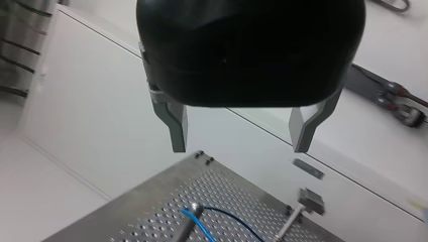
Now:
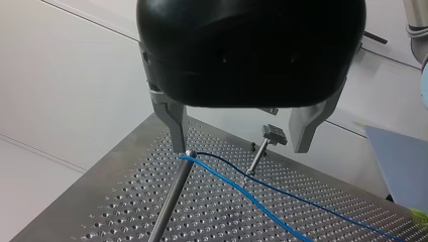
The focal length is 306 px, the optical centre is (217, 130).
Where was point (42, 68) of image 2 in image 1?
[100, 100]
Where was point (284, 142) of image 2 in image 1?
[321, 212]
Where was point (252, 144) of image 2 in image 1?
[288, 208]
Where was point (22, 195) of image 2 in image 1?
[54, 218]
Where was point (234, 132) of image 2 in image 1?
[272, 190]
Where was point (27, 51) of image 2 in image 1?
[90, 84]
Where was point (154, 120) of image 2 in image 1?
[186, 164]
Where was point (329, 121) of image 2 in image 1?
[381, 196]
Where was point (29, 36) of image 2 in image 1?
[95, 71]
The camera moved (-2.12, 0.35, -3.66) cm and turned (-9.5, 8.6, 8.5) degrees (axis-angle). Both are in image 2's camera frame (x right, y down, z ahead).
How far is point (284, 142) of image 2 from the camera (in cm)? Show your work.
Same point in image 1: (321, 212)
Lens distortion: small
Without the rotation = (321, 212) rotated by (9.5, -8.6, -8.5) degrees = (277, 146)
Parallax in x = 277 − 284 = -7 px, too small to triangulate
Depth by eye ≈ 55.9 cm
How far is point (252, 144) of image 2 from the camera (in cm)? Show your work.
Same point in image 1: (288, 208)
Lens distortion: small
Without the rotation = (288, 208) rotated by (9.5, -8.6, -8.5) degrees = (246, 147)
Parallax in x = 246 − 252 = -6 px, too small to triangulate
Depth by eye ≈ 76.7 cm
